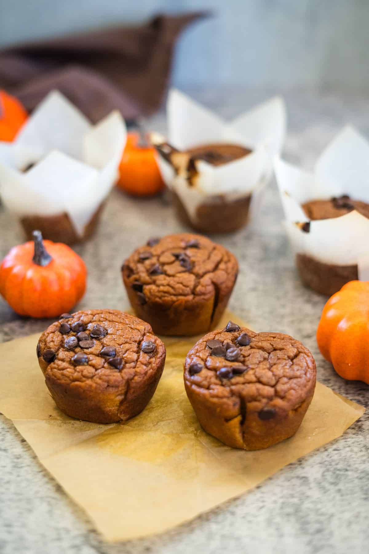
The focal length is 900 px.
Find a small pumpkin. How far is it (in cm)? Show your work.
Pixel: (139, 168)
Endpoints: (132, 132), (144, 196)
Size in the image = √((144 − 132)² + (196 − 132)²) = 65 px
Actual size ≈ 5.1 cm
Depth = focal length × actual size / size in the image = 900 × 5.1 / 65 = 70.6 cm
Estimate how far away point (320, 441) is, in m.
0.486
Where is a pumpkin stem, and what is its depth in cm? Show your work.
Pixel: (40, 250)
Endpoints: (35, 231), (44, 266)
Size in the image = √((44 − 35)² + (266 − 231)²) = 36 px
Actual size ≈ 2.3 cm
Depth = focal length × actual size / size in the image = 900 × 2.3 / 36 = 57.5 cm
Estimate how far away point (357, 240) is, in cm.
55.4
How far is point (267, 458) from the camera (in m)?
0.477
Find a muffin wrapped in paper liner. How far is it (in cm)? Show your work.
Pixel: (218, 132)
Endpoints: (160, 168), (283, 137)
Size in the image = √((283 − 160)² + (168 − 137)²) = 127 px
Actual size ≈ 9.3 cm
Depth = focal length × actual size / size in the image = 900 × 9.3 / 127 = 65.9 cm
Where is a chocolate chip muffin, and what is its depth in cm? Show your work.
Pixel: (249, 385)
Endpoints: (184, 370), (310, 400)
Size in the image = √((310 − 184)² + (400 − 370)²) = 130 px
Actual size ≈ 6.9 cm
Depth = focal length × actual size / size in the image = 900 × 6.9 / 130 = 47.8 cm
